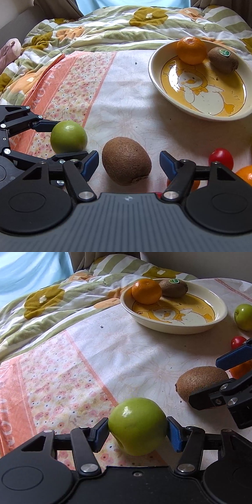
distance camera to the duck-patterned bowl located at (x=184, y=331) = 224 mm
camera depth of the rumpled quilt located at (x=30, y=308) = 743 mm
Euclidean distance pixel (x=215, y=265) to the green apple located at (x=138, y=424) = 1107 mm
pixel (x=86, y=381) depth = 218 mm
the green apple located at (x=138, y=424) observed depth = 119 mm
direct distance the stickered kiwi located at (x=173, y=288)–the rumpled quilt located at (x=30, y=308) = 801 mm
less depth (the stickered kiwi located at (x=173, y=288) vs pixel (x=196, y=404)) = pixel (x=196, y=404)
